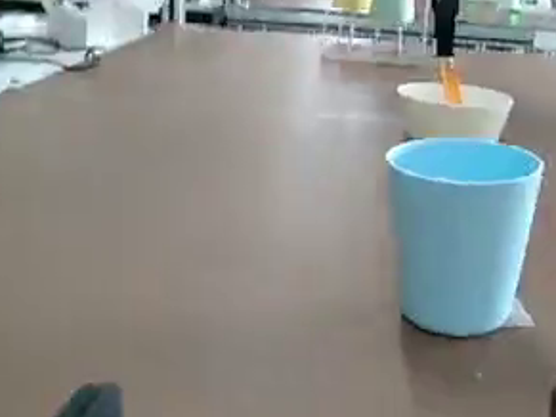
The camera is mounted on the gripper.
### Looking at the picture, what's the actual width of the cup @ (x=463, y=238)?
I'd say 0.065 m.

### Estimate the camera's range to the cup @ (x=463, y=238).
Roughly 0.340 m from the viewpoint.

